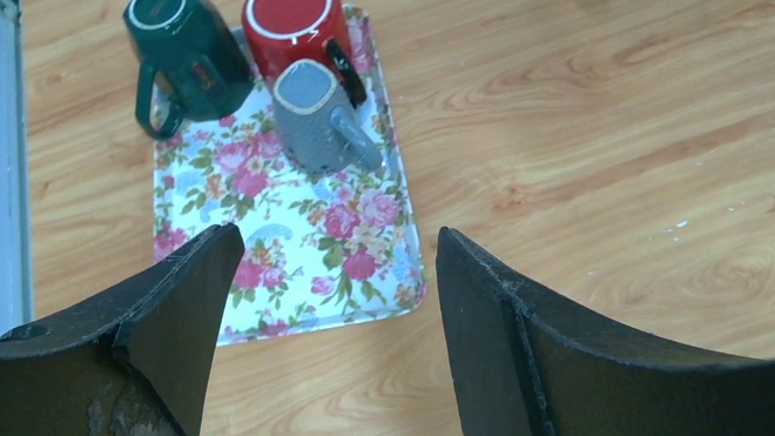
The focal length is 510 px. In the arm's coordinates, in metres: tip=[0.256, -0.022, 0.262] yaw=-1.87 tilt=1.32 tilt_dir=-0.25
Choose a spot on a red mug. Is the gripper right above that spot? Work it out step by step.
Red mug: at (295, 24)
Where the gripper would land: (389, 339)
Gap right in the image ≈ -0.060 m
Gap up in the image ≈ 0.225 m
Image right, in the arm's axes = (cos(yaw), sin(yaw)) = (cos(-1.87), sin(-1.87)) = (-0.295, -0.956)
Image up, in the arm's axes = (-sin(yaw), cos(yaw)) = (0.956, -0.295)
Move = gap right * image right + gap up * image up = -0.060 * (-0.295, -0.956) + 0.225 * (0.956, -0.295) = (0.233, -0.009) m
Goal = tip + move = (0.256, -0.022) + (0.233, -0.009) = (0.489, -0.031) m
Length of the move = sqrt(0.233^2 + (-0.009)^2) = 0.233 m
Lined up (within 0.02 m)? 0.233 >= 0.02, so no
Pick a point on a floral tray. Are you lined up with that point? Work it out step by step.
Floral tray: at (332, 265)
Where the gripper would land: (389, 339)
Gap right in the image ≈ -0.043 m
Gap up in the image ≈ 0.057 m
Image right, in the arm's axes = (cos(yaw), sin(yaw)) = (cos(-1.87), sin(-1.87)) = (-0.295, -0.956)
Image up, in the arm's axes = (-sin(yaw), cos(yaw)) = (0.956, -0.295)
Move = gap right * image right + gap up * image up = -0.043 * (-0.295, -0.956) + 0.057 * (0.956, -0.295) = (0.067, 0.024) m
Goal = tip + move = (0.256, -0.022) + (0.067, 0.024) = (0.323, 0.002) m
Length of the move = sqrt(0.067^2 + 0.024^2) = 0.071 m
Lined up (within 0.02 m)? 0.071 >= 0.02, so no
